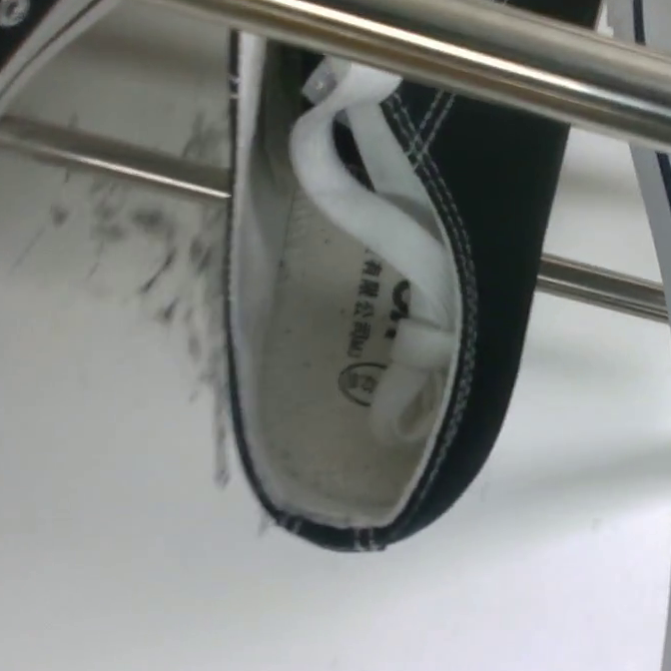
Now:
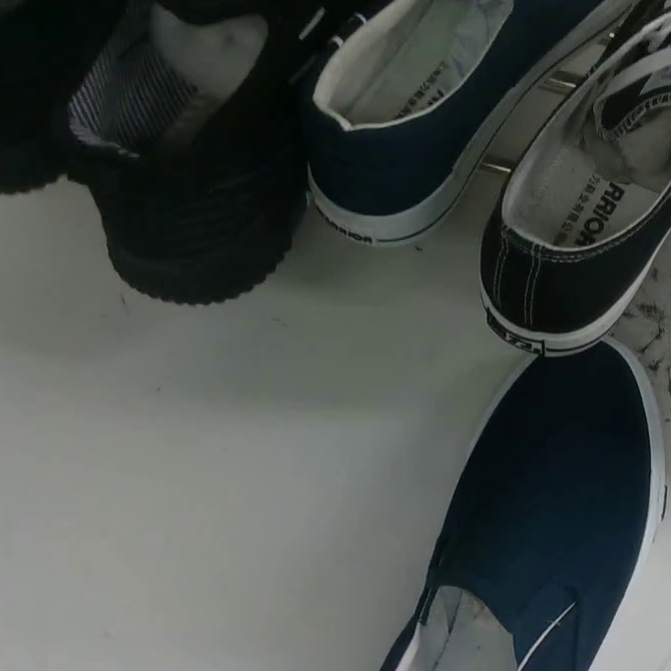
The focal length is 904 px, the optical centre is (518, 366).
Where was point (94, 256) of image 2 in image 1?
out of view
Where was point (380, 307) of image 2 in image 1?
out of view
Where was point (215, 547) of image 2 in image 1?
out of view
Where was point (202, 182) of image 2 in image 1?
out of view
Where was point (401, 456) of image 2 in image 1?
out of view
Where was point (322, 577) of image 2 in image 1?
out of view
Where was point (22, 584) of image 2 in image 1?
out of view
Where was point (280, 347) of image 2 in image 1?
out of view
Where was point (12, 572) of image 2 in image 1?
out of view
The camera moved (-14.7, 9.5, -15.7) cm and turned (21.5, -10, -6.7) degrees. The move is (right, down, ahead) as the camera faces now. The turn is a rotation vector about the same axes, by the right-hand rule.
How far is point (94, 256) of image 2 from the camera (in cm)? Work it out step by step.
Match in image 1: out of view, so can't triangulate
Depth ≈ 53.3 cm
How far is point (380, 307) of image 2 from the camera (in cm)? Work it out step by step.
Match in image 1: out of view, so can't triangulate
Depth ≈ 51.3 cm
